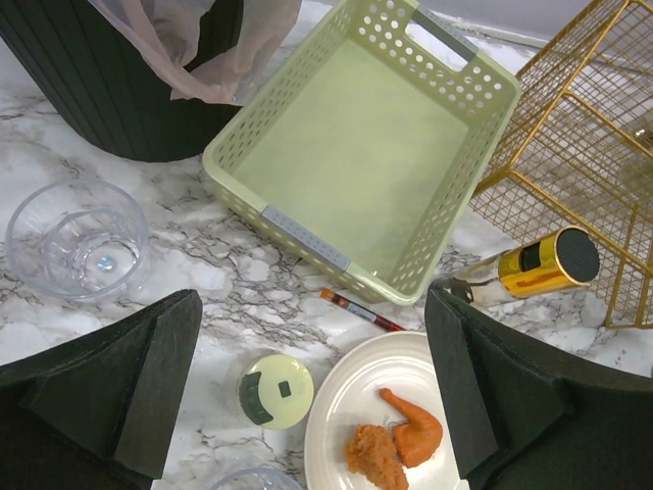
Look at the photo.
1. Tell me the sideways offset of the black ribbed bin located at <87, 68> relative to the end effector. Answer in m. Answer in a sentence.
Centering the tool tip on the black ribbed bin located at <87, 68> calls for a sideways translation of 0.145 metres to the left.
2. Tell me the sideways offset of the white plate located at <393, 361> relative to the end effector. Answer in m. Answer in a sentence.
Centering the tool tip on the white plate located at <393, 361> calls for a sideways translation of 0.068 metres to the right.
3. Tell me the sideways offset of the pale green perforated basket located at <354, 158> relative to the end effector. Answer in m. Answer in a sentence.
Centering the tool tip on the pale green perforated basket located at <354, 158> calls for a sideways translation of 0.034 metres to the right.
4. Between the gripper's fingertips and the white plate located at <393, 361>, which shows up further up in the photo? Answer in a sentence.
The gripper's fingertips are further up in the photo.
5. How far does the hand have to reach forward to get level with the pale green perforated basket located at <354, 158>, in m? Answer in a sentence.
The forward distance from the fingertips along the approach axis to the pale green perforated basket located at <354, 158> is 0.280 metres.
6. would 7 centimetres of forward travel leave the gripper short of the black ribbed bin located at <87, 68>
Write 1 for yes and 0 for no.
1
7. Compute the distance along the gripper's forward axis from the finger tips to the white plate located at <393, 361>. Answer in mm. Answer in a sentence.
The white plate located at <393, 361> lies ahead of the gripper tips, along the gripper axis, by 84 millimetres.
